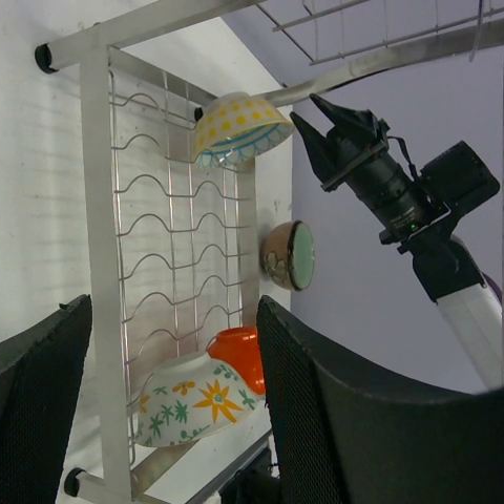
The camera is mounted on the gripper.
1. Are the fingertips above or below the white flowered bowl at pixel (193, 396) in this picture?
above
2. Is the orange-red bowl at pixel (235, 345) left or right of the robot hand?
right
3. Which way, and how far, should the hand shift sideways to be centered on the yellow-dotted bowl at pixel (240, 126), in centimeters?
right: 6.1 centimeters
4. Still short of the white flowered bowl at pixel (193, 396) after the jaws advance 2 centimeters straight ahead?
yes
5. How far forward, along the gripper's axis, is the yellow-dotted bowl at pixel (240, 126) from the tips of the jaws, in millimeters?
roughly 308 millimeters
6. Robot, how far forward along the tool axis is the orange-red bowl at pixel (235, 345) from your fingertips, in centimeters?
roughly 15.6 centimeters
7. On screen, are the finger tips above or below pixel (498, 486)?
above
